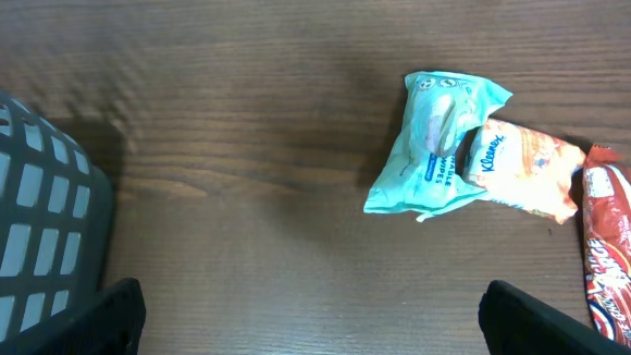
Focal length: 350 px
> Compute the depth of the spot at <387, 114> in camera coordinates.
28.5 cm from the camera.
> Compute the depth of the spot at <392, 172> in camera coordinates.
23.6 cm from the camera.
> Compute the depth of the spot at <482, 95> in camera coordinates.
24.6 cm from the camera.
> Compute the depth of the spot at <342, 323> in camera coordinates.
25.0 cm from the camera.
> Compute the depth of the spot at <244, 302> in camera coordinates.
25.8 cm from the camera.
> Compute the depth of the spot at <165, 353> in camera coordinates.
25.3 cm from the camera.
> I'd like to know the distance between the spot at <102, 85> and the spot at <387, 114>.
Close to 25.3 cm.
> Give the depth of the spot at <102, 85> relative to the camera.
The camera is 31.1 cm from the spot at <102, 85>.
